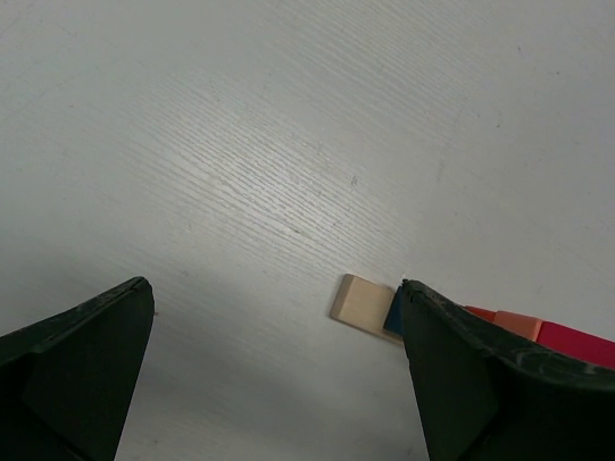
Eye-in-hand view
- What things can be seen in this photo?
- A pale surface with faint lines, a row of coloured blocks, and two black gripper fingers are in view.
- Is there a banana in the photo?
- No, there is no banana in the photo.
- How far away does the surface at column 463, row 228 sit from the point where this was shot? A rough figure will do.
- approximately 0.32 m
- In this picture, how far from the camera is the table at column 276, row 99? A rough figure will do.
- approximately 0.29 m
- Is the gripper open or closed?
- The gripper is open, with a wide gap between its two fingers.
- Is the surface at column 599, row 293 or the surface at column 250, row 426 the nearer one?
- the surface at column 250, row 426
